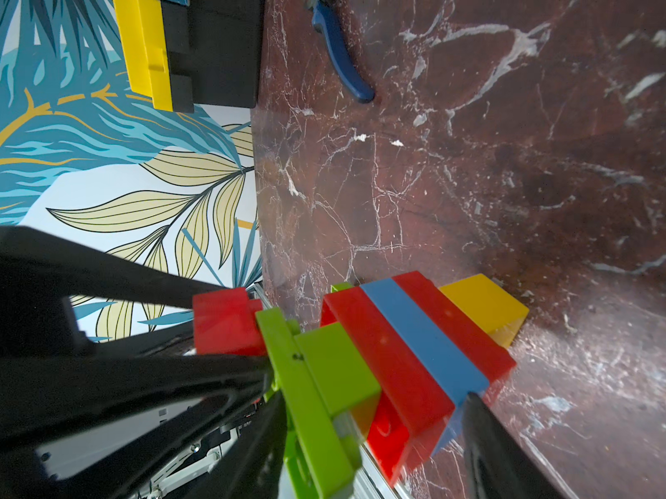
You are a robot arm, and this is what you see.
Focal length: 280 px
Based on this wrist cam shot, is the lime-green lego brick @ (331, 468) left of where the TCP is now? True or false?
True.
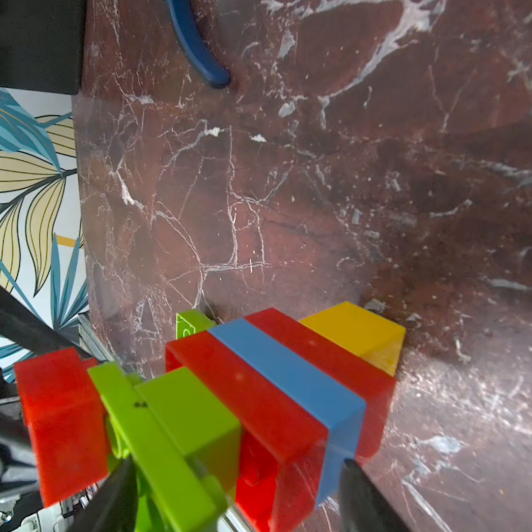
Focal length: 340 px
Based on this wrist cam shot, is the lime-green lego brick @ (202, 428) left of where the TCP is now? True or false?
True.
